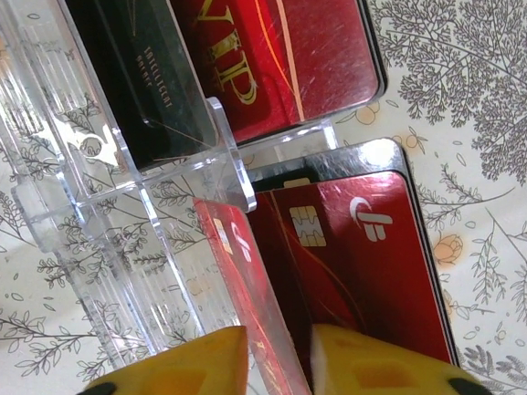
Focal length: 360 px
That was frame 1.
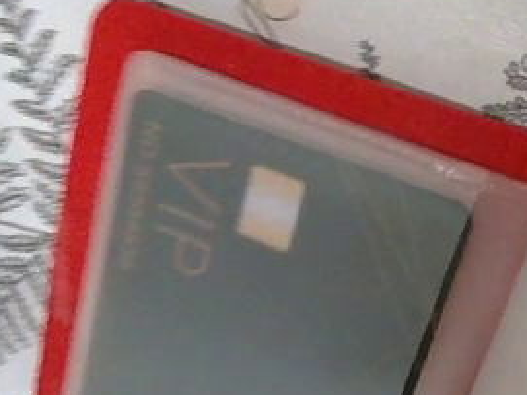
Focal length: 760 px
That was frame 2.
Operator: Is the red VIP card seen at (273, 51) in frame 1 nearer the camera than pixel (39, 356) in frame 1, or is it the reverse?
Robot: the red VIP card seen at (273, 51) in frame 1
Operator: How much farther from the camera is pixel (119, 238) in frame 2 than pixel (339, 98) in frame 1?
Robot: 5.5 cm
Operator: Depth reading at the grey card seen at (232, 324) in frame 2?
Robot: about 11.7 cm
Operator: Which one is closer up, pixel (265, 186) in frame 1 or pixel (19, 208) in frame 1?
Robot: pixel (265, 186) in frame 1
